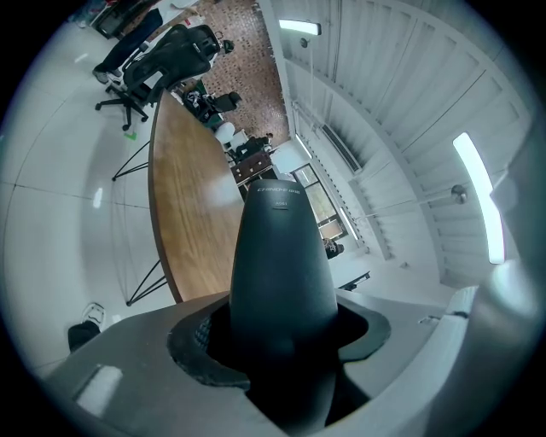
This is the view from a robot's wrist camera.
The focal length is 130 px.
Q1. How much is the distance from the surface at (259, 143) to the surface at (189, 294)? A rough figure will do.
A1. 359 cm

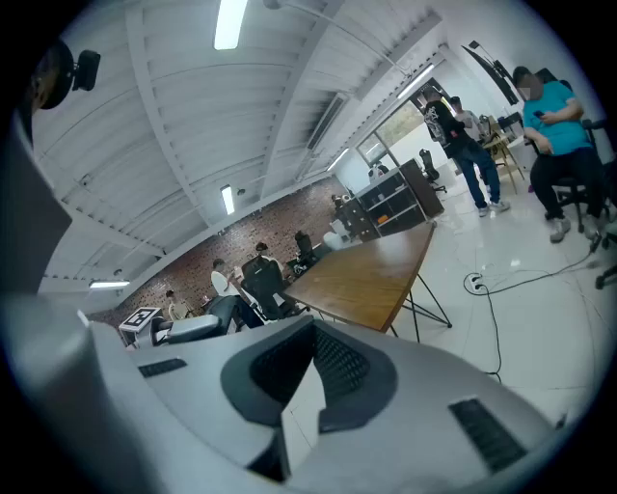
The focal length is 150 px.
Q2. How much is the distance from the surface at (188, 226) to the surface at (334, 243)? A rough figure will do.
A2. 385 cm

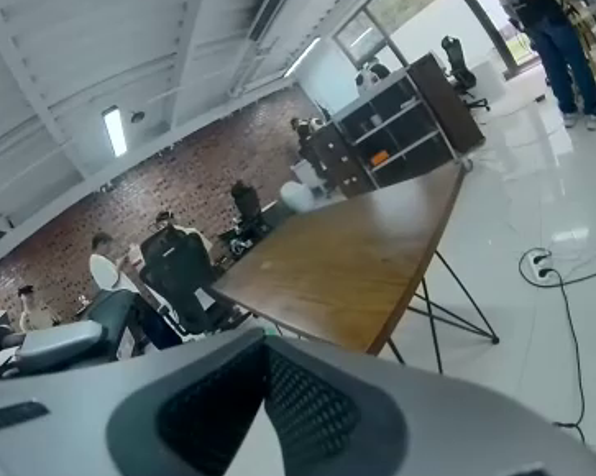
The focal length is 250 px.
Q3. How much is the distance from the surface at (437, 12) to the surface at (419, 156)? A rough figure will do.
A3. 279 cm

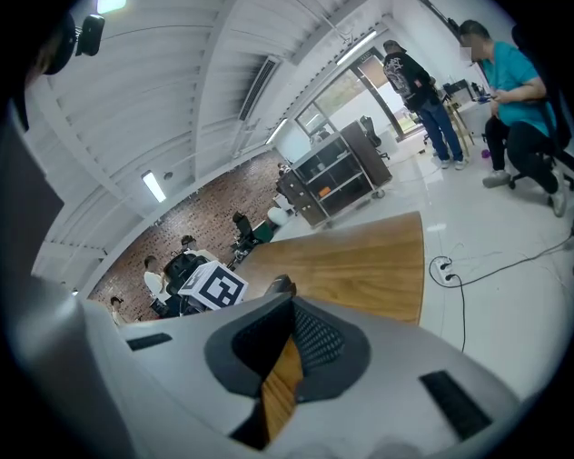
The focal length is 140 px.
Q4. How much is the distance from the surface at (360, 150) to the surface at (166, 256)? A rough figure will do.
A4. 407 cm

